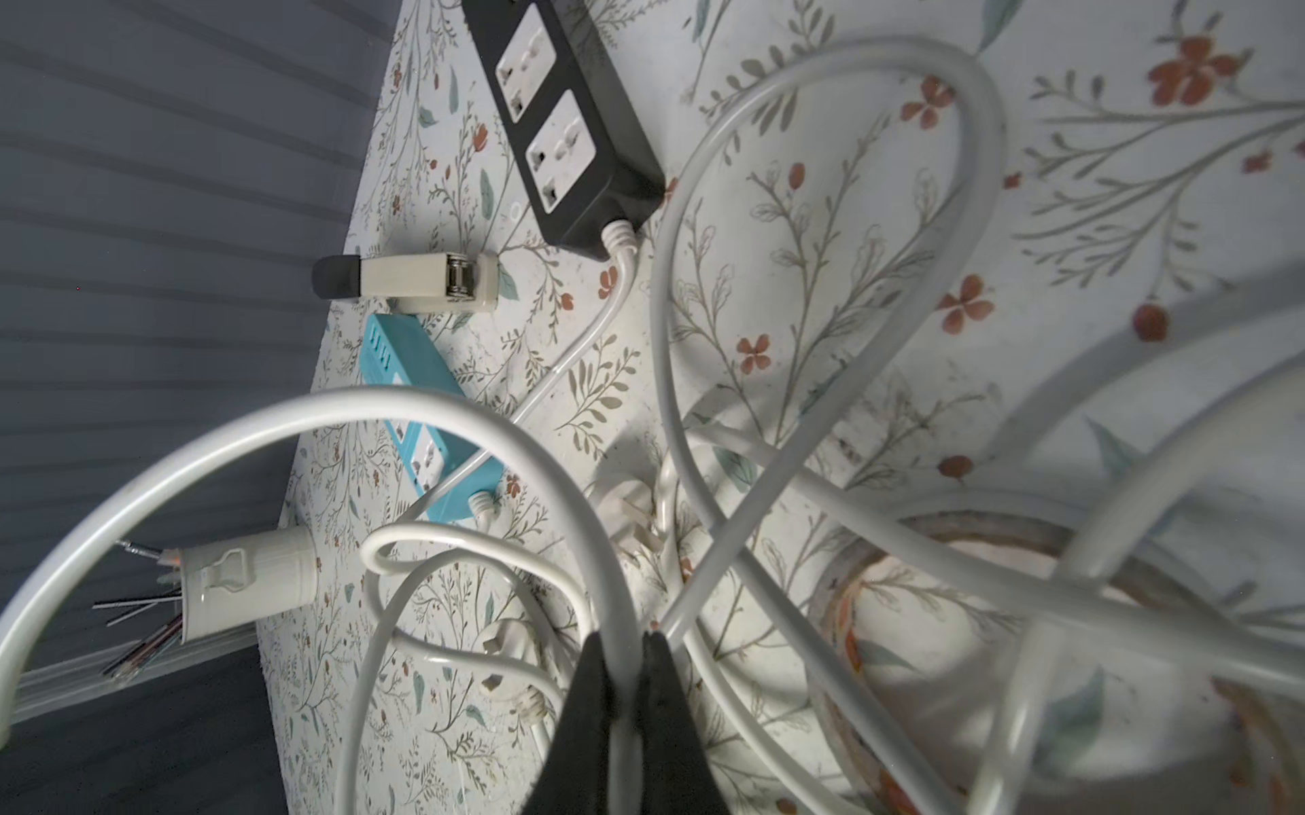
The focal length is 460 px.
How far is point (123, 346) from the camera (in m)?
0.441
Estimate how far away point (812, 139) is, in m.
0.153
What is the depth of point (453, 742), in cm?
33.2
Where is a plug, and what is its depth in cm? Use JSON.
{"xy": [578, 140], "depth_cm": 18.4}
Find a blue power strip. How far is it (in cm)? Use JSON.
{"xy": [401, 358], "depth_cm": 30.4}
